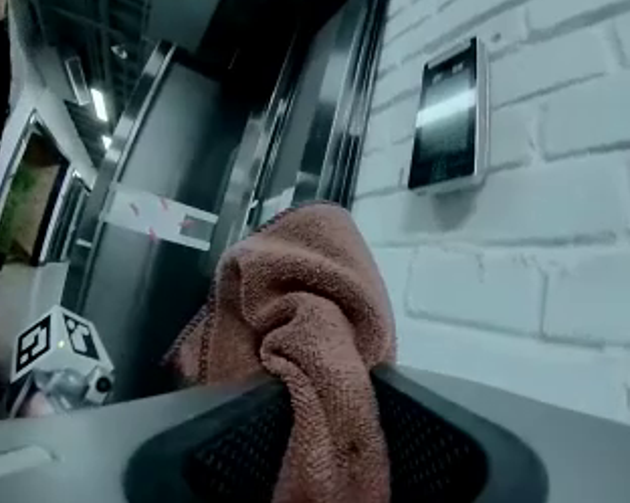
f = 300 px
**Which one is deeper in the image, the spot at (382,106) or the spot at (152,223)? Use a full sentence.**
Of the spot at (152,223) and the spot at (382,106), the one sitting further away is the spot at (152,223).

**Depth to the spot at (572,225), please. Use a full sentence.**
From where the picture was taken, the spot at (572,225) is about 16.4 cm away.

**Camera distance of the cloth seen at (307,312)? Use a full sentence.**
Along the camera's viewing axis, the cloth seen at (307,312) is 10.5 cm out.

